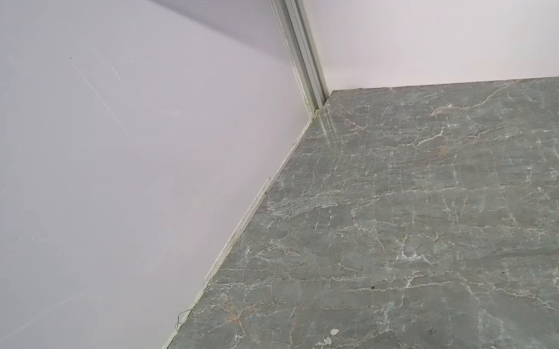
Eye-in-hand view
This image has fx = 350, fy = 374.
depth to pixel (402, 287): 31 cm
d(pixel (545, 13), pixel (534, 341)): 40 cm
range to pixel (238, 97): 52 cm
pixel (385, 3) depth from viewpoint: 52 cm
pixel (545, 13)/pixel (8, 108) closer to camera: pixel (8, 108)
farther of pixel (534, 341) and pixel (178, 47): pixel (178, 47)
